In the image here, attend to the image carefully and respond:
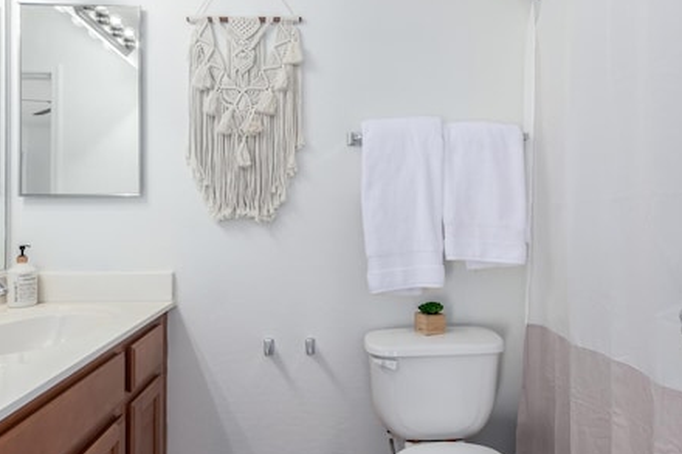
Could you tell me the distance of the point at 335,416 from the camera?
1.56 m

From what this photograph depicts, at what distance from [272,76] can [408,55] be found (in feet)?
1.64

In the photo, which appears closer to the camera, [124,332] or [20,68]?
[124,332]

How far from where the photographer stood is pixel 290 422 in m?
1.56

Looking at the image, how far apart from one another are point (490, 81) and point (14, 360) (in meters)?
1.61

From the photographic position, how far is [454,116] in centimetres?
154

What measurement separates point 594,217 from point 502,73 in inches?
26.6

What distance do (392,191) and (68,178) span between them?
3.71 ft

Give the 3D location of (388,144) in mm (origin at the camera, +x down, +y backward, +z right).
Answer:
(-280, -1420, 160)

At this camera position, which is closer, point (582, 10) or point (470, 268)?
point (582, 10)

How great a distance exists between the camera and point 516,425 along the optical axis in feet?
5.23

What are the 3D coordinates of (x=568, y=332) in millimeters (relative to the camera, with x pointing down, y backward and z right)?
(319, -1299, 692)

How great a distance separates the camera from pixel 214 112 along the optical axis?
147 cm

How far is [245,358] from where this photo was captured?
60.8 inches

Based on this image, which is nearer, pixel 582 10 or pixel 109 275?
pixel 582 10

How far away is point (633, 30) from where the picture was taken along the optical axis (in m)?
0.98

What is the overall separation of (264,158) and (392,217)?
0.50 m

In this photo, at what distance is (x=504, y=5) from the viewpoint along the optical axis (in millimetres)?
1521

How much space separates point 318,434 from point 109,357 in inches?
31.4

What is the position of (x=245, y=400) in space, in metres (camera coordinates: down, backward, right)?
(0.62, -1.55, -0.34)

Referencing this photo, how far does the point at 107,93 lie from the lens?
1472 mm
